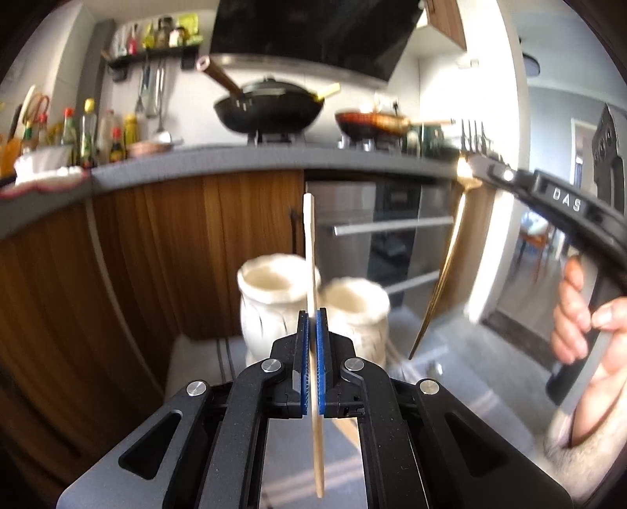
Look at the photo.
* **direct distance point 325,51–the cream two-pot ceramic holder at pixel 282,298 (m):** 1.101
* **range to the cream two-pot ceramic holder at pixel 282,298 (m):** 0.213
* **point 325,51 z-depth (m):** 0.771
* **nearest to cam (the grey striped cloth at pixel 196,352|point 399,435):** point 399,435
* **point 441,106 z distance from camera (m):** 1.053
* **point 437,179 camera depth (m):** 0.765
* **distance camera to point 215,302 (m):** 0.524
* **estimated depth of point 122,270 (m):** 0.395
